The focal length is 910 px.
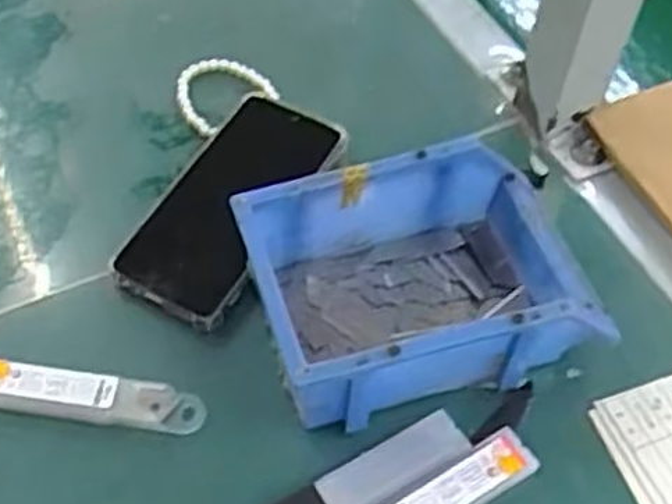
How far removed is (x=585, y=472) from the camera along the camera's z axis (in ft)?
1.61

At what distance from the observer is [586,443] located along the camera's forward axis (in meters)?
0.50

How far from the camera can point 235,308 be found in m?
0.53

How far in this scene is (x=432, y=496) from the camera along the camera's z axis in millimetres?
459

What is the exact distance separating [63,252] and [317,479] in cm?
20.8

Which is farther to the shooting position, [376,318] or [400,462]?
[376,318]

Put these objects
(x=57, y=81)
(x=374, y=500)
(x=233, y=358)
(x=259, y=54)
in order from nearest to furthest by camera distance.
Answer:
(x=374, y=500), (x=233, y=358), (x=57, y=81), (x=259, y=54)

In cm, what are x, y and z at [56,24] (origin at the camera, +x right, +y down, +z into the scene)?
(-20.6, -16.8, 65.1)

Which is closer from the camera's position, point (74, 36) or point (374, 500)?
point (374, 500)

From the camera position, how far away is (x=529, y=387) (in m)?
0.51

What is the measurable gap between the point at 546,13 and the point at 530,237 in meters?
0.13

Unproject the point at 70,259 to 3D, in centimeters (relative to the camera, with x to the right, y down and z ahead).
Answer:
(-16.1, 0.5, 54.0)

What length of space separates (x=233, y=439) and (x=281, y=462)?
29 millimetres

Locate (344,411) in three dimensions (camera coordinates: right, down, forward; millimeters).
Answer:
(3, 80, 468)

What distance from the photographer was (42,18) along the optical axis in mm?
653

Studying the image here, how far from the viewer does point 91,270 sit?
0.53 meters

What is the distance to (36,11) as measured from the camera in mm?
656

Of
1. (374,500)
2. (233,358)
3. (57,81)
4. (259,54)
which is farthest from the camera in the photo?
(259,54)

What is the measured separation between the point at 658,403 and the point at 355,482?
0.17m

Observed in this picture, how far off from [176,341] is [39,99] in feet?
0.72

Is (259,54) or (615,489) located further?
(259,54)

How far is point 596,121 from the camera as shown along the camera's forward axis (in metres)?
0.59

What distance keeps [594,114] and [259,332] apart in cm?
25.5
